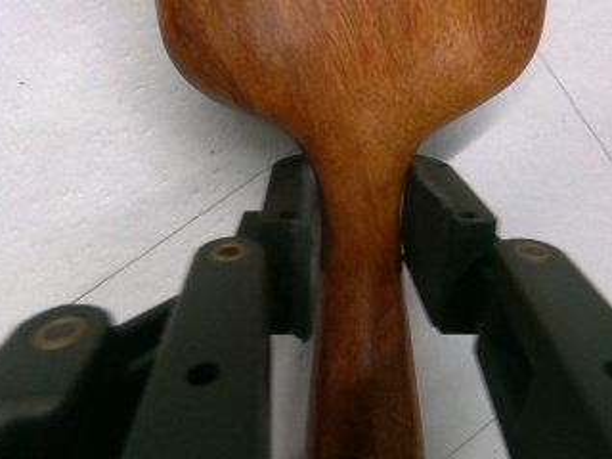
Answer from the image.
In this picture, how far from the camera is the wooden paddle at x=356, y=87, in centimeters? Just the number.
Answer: 8.3
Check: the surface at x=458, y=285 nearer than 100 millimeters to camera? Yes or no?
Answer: yes
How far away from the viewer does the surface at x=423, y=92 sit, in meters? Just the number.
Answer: 0.084
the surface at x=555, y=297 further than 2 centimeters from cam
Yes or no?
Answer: yes
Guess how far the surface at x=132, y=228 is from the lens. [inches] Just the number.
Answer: 4.4
